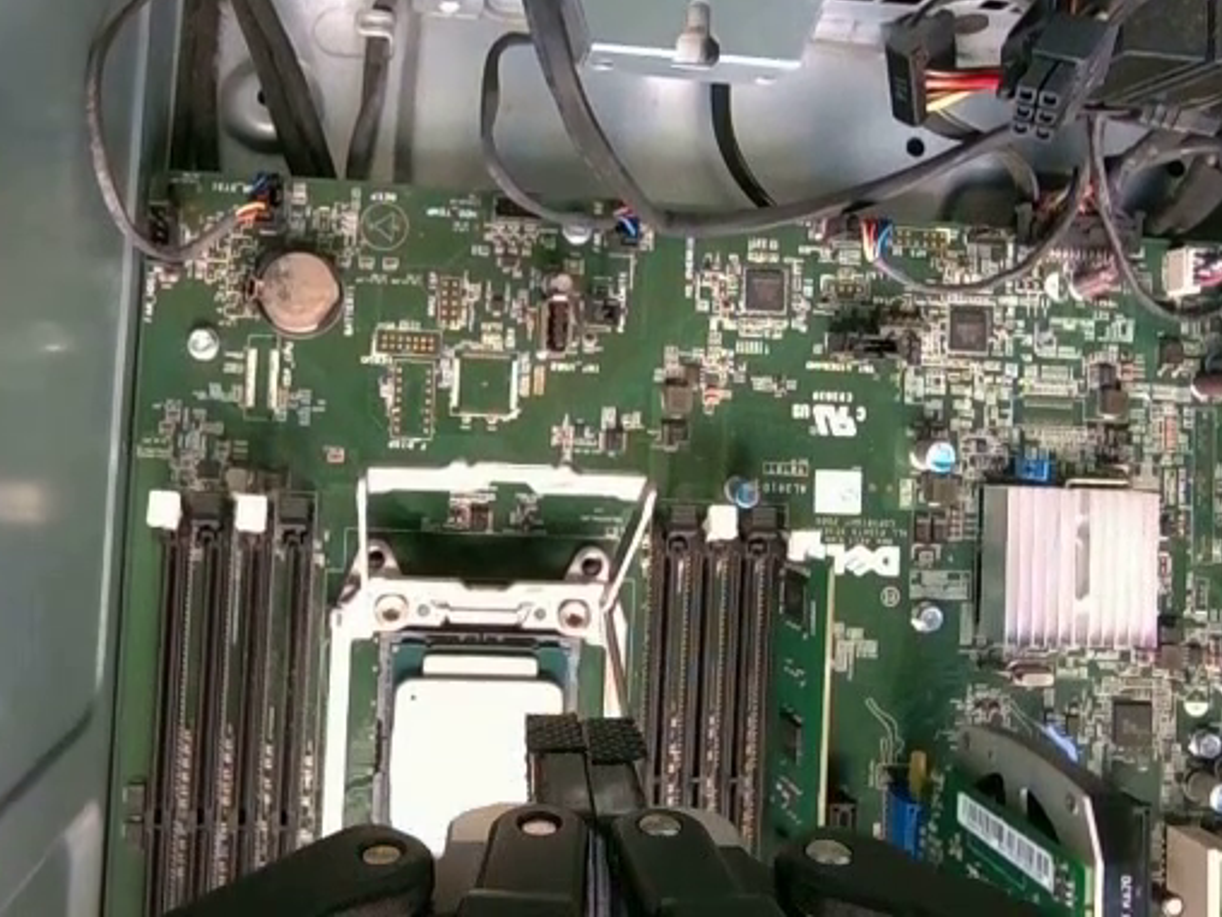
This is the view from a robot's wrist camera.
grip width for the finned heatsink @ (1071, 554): 4.6 centimeters.
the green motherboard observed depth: 25.2 centimeters.
